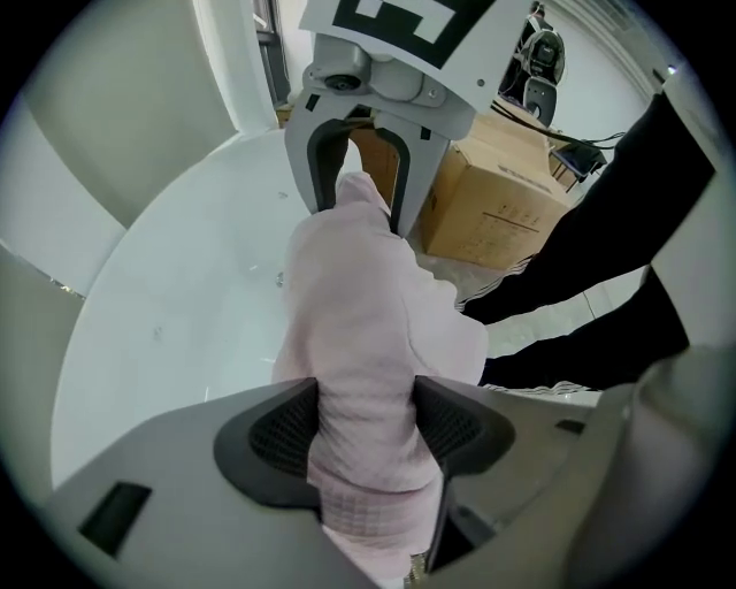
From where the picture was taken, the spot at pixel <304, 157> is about 10.1 centimetres away.
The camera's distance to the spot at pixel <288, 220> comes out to 52.0 centimetres.
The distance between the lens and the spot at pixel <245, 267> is 56.8 centimetres.
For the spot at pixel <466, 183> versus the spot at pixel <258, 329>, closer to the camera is the spot at pixel <466, 183>.
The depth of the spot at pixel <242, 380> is 45.9 centimetres.
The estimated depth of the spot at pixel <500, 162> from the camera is 40.6 centimetres.
